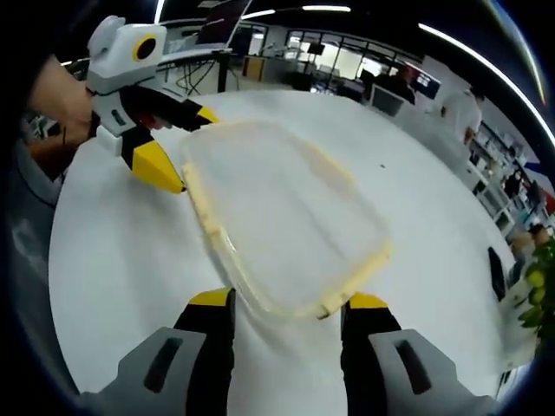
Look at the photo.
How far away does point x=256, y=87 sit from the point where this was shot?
~3387 millimeters

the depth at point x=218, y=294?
~93 millimeters

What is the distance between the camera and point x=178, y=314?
~107 millimeters

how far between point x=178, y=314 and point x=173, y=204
~114 millimeters

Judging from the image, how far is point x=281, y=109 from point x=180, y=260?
~422 millimeters

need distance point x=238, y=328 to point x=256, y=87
~4361 millimeters

